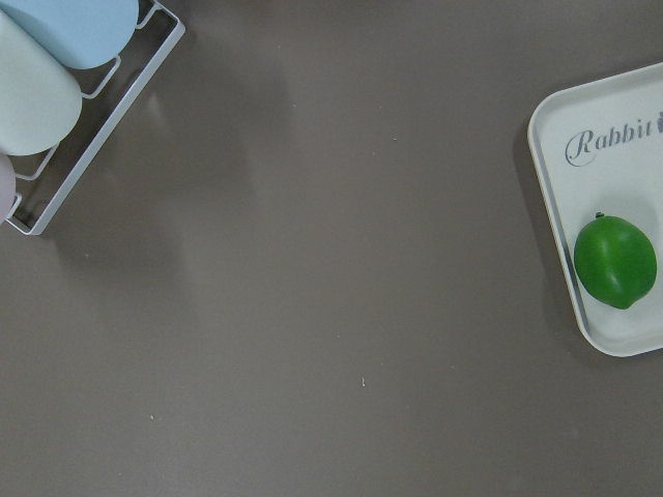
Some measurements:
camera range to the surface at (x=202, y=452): 16 in
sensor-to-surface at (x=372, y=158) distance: 16 in
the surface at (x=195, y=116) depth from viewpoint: 16 in
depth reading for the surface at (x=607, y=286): 14 in
